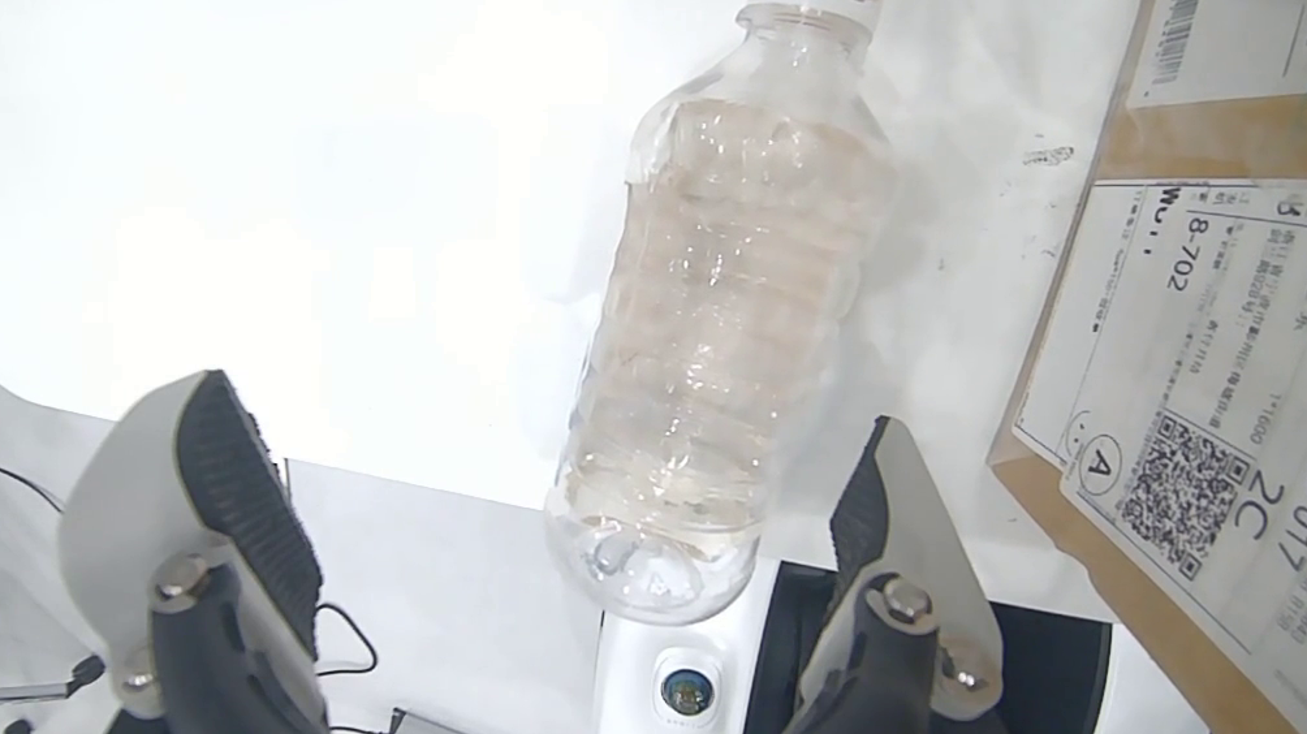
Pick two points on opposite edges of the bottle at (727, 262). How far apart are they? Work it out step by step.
Real size ≈ 6.1 cm
Edges: (623, 227), (849, 305)
Apparent size = √((849 − 623)² + (305 − 227)²) = 239 px
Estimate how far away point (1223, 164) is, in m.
0.12
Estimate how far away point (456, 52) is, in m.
0.20
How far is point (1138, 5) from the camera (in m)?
0.15
